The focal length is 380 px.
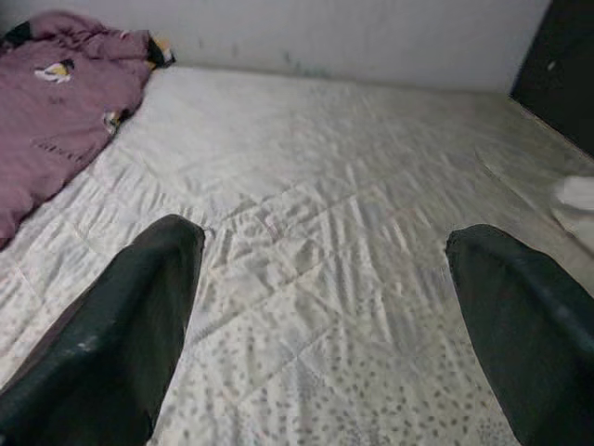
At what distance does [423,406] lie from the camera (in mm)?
447

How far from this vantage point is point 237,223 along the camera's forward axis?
0.682 meters

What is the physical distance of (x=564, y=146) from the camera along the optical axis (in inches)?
43.99

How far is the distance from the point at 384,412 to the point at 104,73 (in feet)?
3.695

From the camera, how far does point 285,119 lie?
3.470 ft

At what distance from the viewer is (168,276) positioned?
7.6cm

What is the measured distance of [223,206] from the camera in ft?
2.356

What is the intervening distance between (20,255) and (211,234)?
286 millimetres

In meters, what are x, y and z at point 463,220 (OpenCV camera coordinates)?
(0.337, 0.003, 0.763)

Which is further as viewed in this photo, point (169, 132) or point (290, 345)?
point (169, 132)

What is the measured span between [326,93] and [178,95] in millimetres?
473

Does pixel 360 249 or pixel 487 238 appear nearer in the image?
pixel 487 238

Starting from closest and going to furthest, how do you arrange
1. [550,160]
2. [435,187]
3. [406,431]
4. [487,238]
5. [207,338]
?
[487,238], [406,431], [207,338], [435,187], [550,160]

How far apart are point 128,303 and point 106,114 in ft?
3.263

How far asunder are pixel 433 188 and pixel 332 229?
0.300 metres

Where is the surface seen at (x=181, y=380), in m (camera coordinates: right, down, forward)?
(-0.136, 0.190, 0.445)

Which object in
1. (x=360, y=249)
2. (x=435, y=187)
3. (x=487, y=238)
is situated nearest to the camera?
(x=487, y=238)

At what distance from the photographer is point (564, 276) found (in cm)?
7.1

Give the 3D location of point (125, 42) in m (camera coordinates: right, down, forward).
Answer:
(-0.546, -0.565, 1.207)

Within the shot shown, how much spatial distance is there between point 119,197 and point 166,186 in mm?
89

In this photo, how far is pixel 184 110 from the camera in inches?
41.06

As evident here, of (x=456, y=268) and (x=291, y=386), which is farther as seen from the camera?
(x=291, y=386)

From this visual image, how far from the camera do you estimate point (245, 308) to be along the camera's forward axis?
0.536 meters
